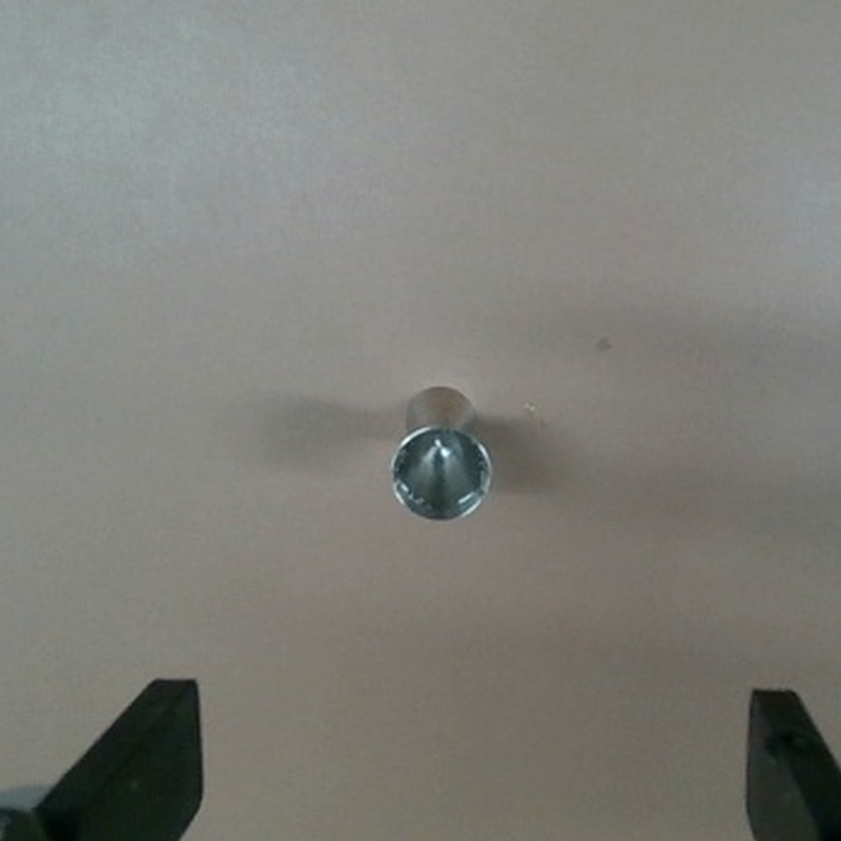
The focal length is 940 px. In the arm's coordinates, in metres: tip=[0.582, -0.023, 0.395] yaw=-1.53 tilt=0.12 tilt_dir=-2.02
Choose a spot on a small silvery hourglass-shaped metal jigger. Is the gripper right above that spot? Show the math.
Small silvery hourglass-shaped metal jigger: pixel (443, 467)
Going straight down, the gripper lands at: (448, 390)
Error right in the picture ≈ -0.005 m
Error up in the picture ≈ -0.023 m
Picture right, in the arm's axes = (cos(yaw), sin(yaw)) = (cos(-1.53), sin(-1.53)) = (0.041, -0.999)
Picture up, in the arm's axes = (-sin(yaw), cos(yaw)) = (0.999, 0.041)
Move = error right × picture right + error up × picture up = -0.005 × (0.041, -0.999) + (-0.023) × (0.999, 0.041) = (-0.023, 0.004) m
Target = tip + move = (0.582, -0.023) + (-0.023, 0.004) = (0.559, -0.019) m
Length of the move = √((-0.023)² + 0.004²) = 0.023 m
Lined up (within 0.02 m)? 0.023 ≥ 0.02, so no
